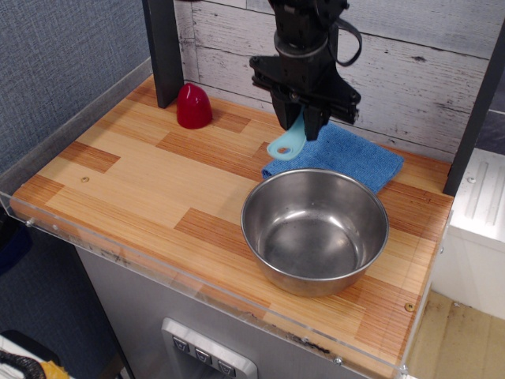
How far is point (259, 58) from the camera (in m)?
0.42
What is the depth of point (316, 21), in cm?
34.1
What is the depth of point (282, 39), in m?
0.36
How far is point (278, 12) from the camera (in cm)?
33.8
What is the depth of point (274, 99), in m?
0.42
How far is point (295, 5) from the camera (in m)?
0.33
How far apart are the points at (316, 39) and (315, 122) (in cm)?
7.9
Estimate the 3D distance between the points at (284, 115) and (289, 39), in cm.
9.2
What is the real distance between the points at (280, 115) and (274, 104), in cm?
1.4
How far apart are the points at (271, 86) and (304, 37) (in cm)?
8.0
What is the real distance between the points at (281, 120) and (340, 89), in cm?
7.4
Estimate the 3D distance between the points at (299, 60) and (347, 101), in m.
0.05
